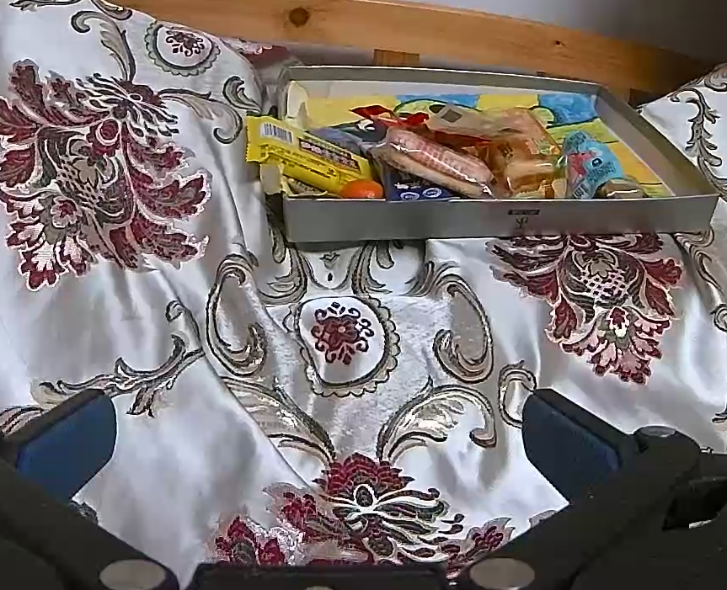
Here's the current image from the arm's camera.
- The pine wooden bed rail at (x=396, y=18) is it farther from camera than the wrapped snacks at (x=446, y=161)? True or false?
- true
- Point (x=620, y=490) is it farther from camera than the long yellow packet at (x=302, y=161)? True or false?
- false
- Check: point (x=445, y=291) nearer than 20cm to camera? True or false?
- false
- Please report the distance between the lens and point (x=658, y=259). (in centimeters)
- roughly 43.5cm
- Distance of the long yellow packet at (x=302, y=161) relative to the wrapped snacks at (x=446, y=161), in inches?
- roughly 3.9in
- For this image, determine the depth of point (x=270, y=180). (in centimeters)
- roughly 41.2cm
